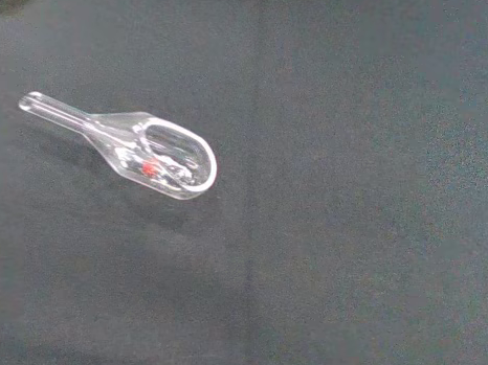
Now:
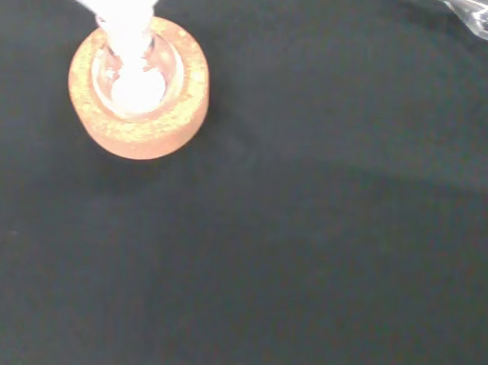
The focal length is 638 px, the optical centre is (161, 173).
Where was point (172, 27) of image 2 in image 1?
out of view
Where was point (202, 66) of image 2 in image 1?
out of view
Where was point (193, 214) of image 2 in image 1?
out of view
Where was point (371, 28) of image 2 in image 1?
[1, 158]
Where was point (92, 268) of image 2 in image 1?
out of view
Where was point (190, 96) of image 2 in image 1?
out of view
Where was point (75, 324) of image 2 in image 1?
out of view
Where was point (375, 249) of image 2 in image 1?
out of view
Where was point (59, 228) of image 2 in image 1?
out of view
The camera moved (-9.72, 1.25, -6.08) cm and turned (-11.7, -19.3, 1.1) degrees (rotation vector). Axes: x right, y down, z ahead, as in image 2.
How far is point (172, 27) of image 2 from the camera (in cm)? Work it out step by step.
Same point in image 1: out of view, so can't triangulate
Estimated depth: about 36.3 cm
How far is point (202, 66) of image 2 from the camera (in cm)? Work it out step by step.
Same point in image 1: out of view, so can't triangulate
Estimated depth: about 35.7 cm
